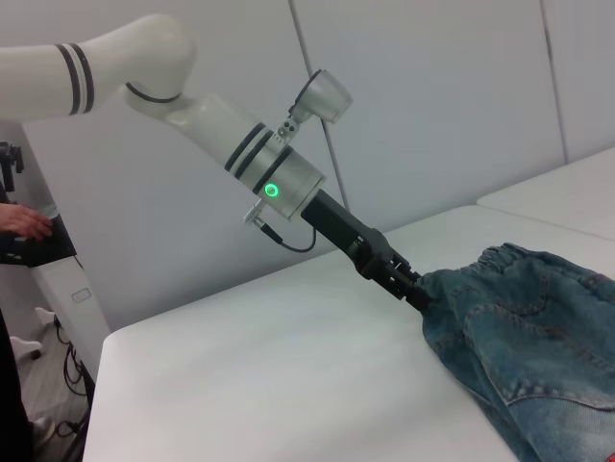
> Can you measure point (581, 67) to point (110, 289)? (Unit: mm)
794mm
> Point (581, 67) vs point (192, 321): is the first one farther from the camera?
Yes
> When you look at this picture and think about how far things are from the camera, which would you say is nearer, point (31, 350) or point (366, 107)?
Point (366, 107)
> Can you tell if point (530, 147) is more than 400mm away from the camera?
Yes
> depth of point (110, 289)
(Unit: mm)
848mm
